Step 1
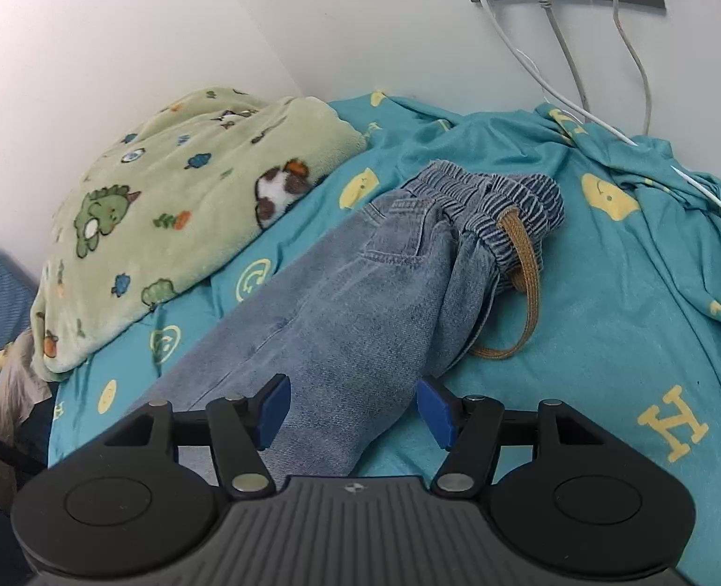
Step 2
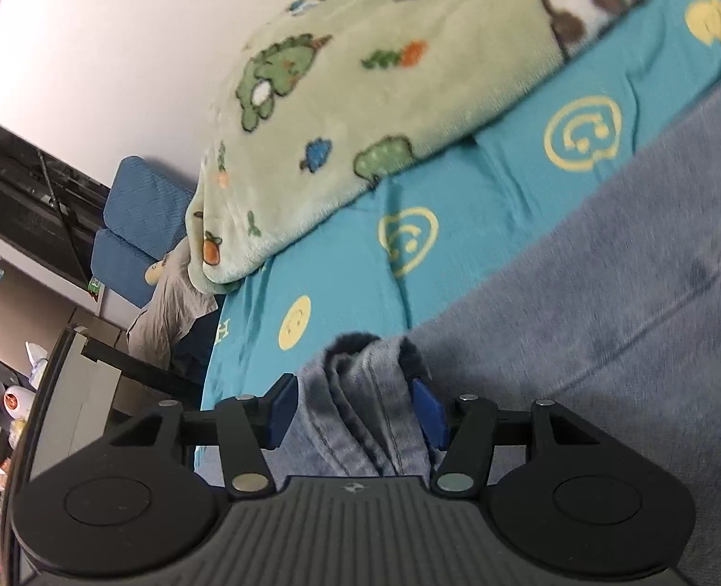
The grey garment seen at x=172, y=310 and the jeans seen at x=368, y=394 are eighty-seven centimetres apart.
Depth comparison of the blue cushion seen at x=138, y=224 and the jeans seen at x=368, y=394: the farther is the blue cushion.
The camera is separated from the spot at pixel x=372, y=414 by thirteen centimetres.
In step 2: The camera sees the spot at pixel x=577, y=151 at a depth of nineteen centimetres.
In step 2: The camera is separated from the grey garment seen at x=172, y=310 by eighty-four centimetres.
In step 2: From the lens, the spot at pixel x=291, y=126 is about forty-one centimetres away.
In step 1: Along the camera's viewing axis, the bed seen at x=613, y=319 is eighteen centimetres out.
